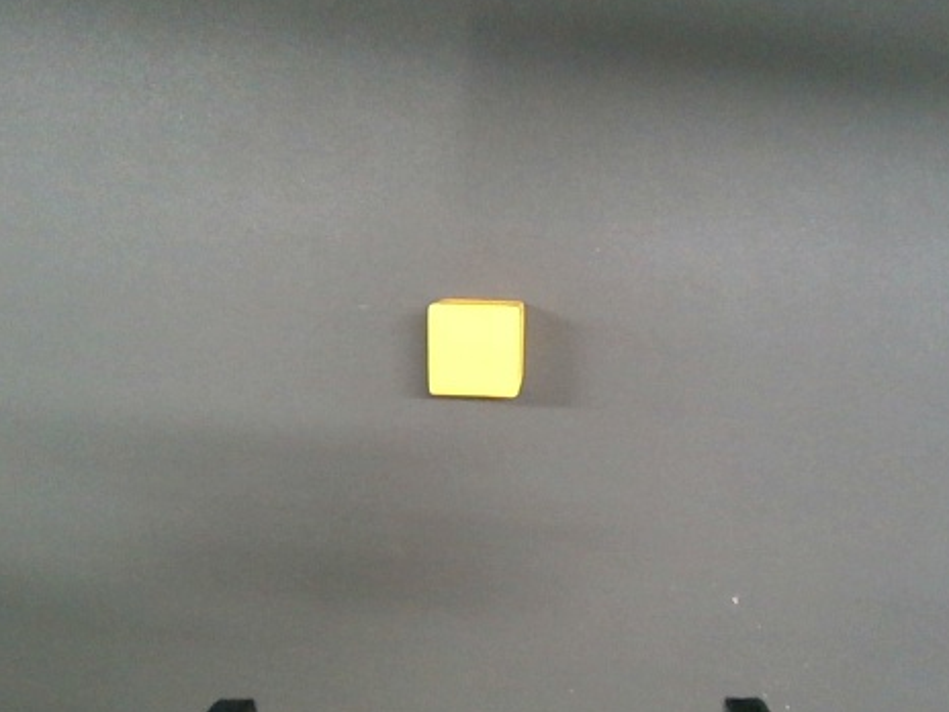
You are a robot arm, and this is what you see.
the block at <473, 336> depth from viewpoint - 43.1 cm.
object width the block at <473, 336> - 5.1 cm.
